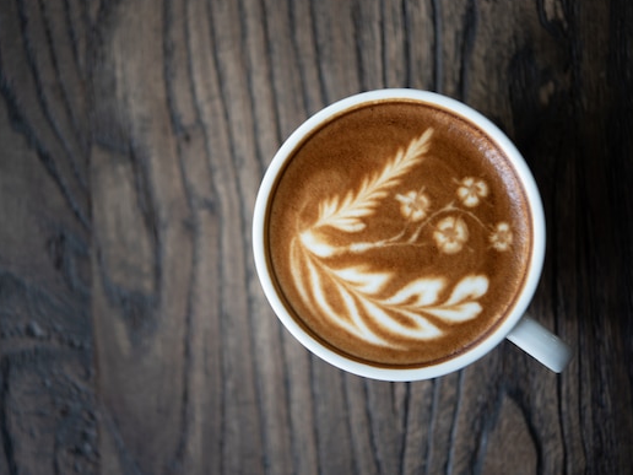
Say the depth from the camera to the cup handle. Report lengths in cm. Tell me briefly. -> Its depth is about 36.1 cm.
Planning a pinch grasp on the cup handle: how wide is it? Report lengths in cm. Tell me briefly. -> About 1.0 cm.
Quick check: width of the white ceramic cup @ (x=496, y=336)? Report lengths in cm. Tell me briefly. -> Around 9.7 cm, I'd say.
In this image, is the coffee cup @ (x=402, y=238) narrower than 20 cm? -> Yes.
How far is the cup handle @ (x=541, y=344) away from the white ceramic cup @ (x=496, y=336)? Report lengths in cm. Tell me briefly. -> 1.6 cm
